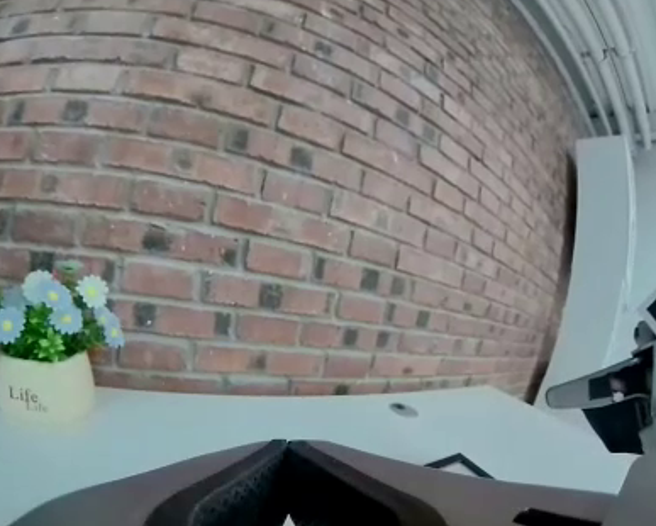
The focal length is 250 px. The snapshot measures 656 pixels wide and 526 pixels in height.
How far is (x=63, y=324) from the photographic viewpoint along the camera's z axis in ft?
0.53

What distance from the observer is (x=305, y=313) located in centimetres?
43.6

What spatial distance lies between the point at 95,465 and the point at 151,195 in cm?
34.5

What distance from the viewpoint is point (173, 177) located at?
12.96 inches

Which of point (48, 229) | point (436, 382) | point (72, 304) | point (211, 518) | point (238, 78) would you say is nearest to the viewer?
point (211, 518)

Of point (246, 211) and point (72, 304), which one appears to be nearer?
point (72, 304)

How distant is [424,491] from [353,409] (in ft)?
1.29

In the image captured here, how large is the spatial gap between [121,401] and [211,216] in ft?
0.98

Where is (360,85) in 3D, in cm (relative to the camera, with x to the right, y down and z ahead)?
(7.1, -34.3, 47.4)

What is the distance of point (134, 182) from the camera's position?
0.30 m

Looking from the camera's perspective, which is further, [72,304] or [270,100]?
[270,100]

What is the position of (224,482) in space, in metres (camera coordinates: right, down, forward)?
(-0.029, 0.065, 0.055)

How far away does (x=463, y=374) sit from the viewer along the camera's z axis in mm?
689

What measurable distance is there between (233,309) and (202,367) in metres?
0.11

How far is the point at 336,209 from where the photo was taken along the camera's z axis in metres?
0.46

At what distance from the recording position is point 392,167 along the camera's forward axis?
1.687 ft

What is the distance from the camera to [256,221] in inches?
15.35

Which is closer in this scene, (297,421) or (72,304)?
(72,304)

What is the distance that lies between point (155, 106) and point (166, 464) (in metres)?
0.47

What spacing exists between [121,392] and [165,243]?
0.759ft

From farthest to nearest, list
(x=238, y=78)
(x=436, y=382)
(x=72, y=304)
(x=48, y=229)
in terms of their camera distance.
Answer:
(x=436, y=382)
(x=238, y=78)
(x=48, y=229)
(x=72, y=304)

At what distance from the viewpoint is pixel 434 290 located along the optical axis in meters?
0.59

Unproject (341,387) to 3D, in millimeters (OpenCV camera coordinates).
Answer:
(34, 248, 480)
